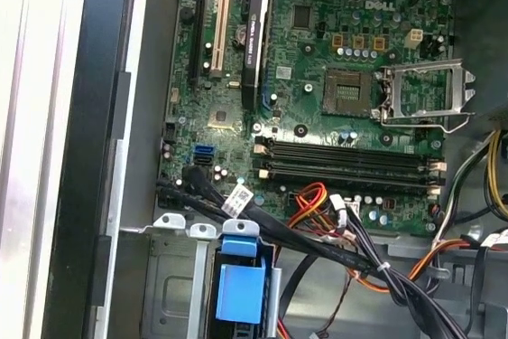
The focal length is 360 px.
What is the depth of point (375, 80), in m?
0.31
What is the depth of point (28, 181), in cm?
33.8
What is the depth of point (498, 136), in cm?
29.4
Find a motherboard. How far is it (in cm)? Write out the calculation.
Pixel: (298, 90)
Edge pixels: (170, 84), (447, 117)
Size in the image = √((447 - 170)² + (117 - 84)²) = 279 px
True size ≈ 24.0 cm
Depth = focal length · true size / size in the image = 360 · 24.0 / 279 = 31.0 cm
